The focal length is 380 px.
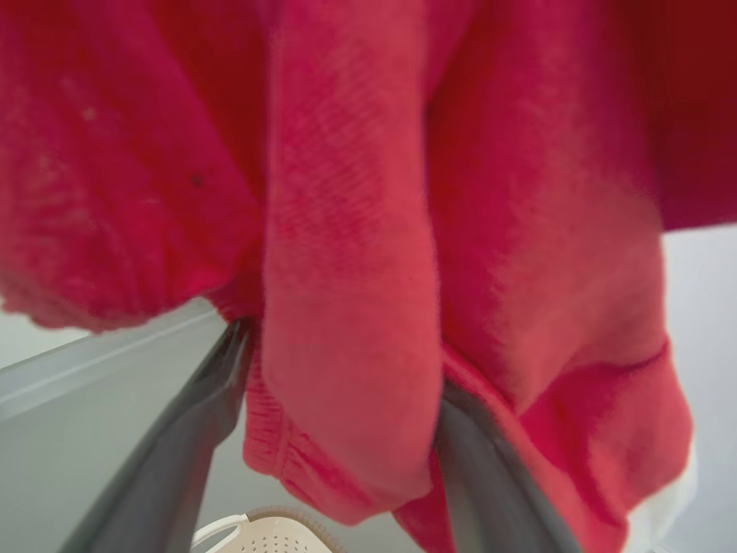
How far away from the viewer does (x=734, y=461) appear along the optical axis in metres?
0.425

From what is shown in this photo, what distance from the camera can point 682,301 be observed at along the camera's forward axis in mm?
423

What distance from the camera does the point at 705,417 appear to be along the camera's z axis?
1.429 ft

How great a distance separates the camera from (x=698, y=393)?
434 millimetres

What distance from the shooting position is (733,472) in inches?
16.84

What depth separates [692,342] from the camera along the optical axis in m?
0.426

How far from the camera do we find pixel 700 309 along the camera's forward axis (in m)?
0.412

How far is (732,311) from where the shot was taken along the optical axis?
0.393 meters

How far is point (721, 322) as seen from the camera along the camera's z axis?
402 mm
